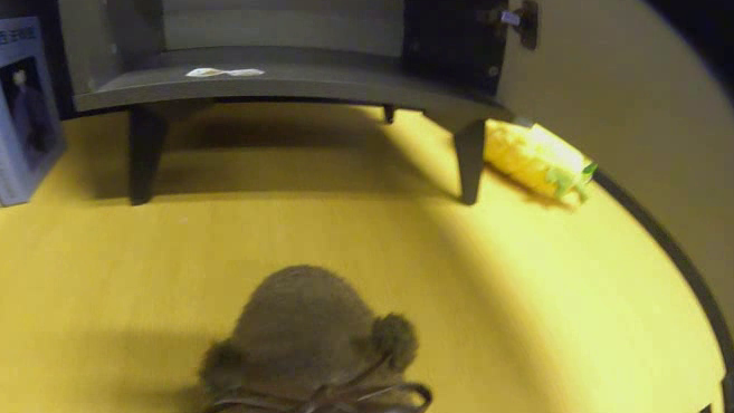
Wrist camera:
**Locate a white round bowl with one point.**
I'd need a view that shows the white round bowl, and this one doesn't.

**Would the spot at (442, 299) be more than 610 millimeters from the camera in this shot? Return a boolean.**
False

